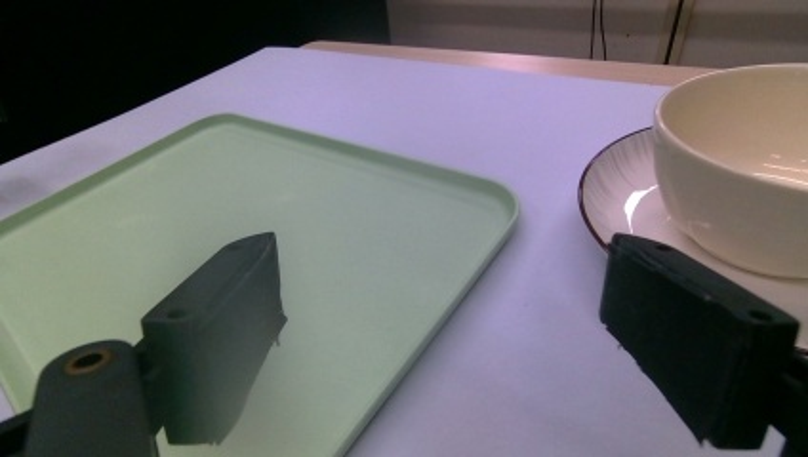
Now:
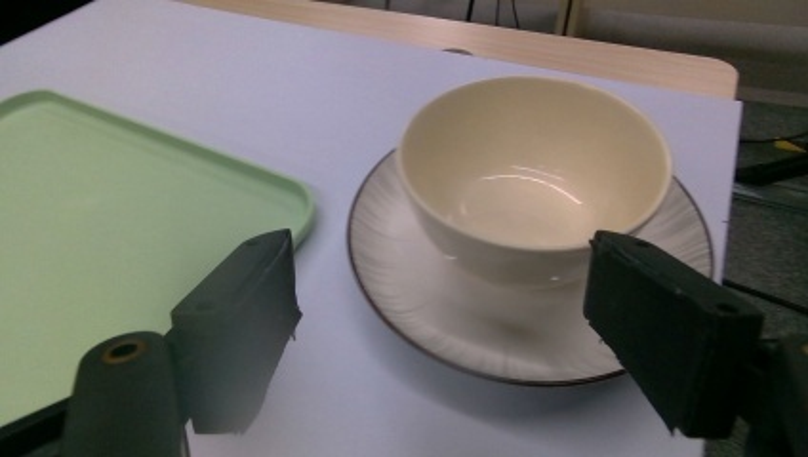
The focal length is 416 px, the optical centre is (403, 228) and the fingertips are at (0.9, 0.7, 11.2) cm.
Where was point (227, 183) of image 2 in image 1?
[415, 186]
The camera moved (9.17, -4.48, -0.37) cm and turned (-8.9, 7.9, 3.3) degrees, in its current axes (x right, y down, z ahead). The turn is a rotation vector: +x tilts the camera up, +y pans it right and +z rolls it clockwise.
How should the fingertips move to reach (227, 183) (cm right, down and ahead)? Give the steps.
Same point in image 1: (415, 186)
Lens distortion: small
Without the rotation = (415, 186) rotated by (8.9, -7.9, -3.3) degrees = (352, 120)
Shift in x = 352 - 227 = 125 px
Pixels from centre = 352 - 403 = -51 px
Depth = (focal length * move right - pixels from centre * move ahead) / shift = (416 * 9.17 - (-51) * (-0.37)) / 125 = (3814.72 - 18.87) / 125 = 3795.85 / 125 = 30.4 cm
Right of the camera = (x - centre x) * depth / focal length = (227 - 403) * 30.4 / 416 = -12.9 cm
Down from the camera = (y - centre y) * depth / focal length = (183 - 228) * 30.4 / 416 = -3.3 cm
From the fingertips = (right, down, depth) - fingertips = (-12.9, -3.3, 30.4) - (0.9, 0.7, 11.2) = (-13.8, -4.0, 19.2) cm
Is that point where the fingertips would close? no
